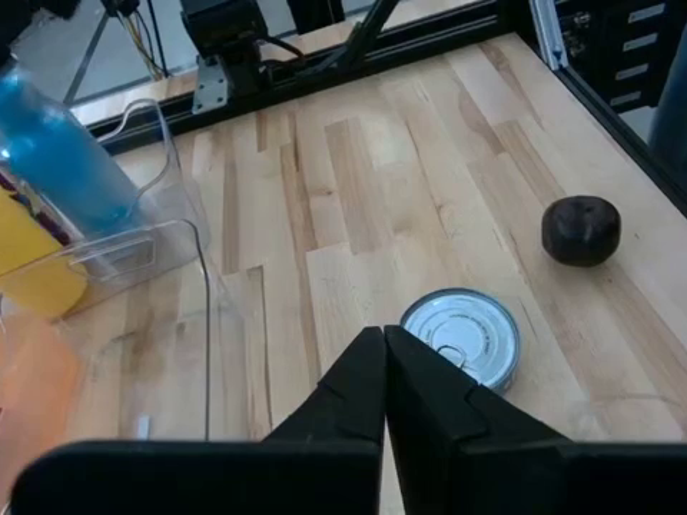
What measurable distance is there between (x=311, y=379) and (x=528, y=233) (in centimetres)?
22.3

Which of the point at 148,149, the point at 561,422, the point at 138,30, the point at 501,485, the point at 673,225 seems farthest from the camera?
the point at 138,30

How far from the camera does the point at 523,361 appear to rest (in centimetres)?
33.4

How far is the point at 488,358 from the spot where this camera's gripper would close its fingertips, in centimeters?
22.5

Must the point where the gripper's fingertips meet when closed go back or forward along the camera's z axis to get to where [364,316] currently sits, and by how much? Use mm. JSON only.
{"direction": "forward", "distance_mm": 280}

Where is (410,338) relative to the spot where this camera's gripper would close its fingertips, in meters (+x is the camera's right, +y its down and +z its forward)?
(0.005, -0.003, -0.010)

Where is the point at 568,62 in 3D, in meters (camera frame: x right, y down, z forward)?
(0.262, -0.227, 0.537)

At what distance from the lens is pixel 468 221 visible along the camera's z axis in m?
0.428

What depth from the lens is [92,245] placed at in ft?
1.265

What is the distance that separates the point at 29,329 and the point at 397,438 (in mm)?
403

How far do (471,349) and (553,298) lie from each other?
0.295 feet

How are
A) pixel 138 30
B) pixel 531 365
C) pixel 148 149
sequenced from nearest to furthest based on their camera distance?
pixel 531 365, pixel 148 149, pixel 138 30

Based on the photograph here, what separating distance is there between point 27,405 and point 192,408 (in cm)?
12.5

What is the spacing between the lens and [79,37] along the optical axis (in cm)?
360.6

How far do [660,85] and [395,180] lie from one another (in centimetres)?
50.0

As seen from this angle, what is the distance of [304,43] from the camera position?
0.707 meters

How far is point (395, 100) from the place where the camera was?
0.573m

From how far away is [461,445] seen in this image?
0.191 feet

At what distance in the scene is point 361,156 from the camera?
0.523 m

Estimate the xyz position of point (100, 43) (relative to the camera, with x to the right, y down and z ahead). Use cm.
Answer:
(-181.6, -160.1, 344.3)

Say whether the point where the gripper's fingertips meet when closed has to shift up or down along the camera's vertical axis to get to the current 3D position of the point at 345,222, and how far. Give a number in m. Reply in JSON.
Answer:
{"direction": "up", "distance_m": 0.055}

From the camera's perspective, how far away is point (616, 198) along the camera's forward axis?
40.4 centimetres

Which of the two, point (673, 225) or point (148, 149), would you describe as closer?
point (673, 225)

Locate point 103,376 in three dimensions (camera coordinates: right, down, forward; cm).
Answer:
(-21.6, 10.8, 41.3)

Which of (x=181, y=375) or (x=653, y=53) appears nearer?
(x=181, y=375)

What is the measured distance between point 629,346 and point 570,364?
42 mm

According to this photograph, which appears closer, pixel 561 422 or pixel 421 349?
pixel 421 349
